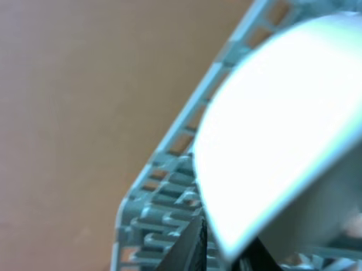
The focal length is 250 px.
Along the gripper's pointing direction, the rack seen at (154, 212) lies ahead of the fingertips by 29.4 centimetres.
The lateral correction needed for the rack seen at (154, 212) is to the left.
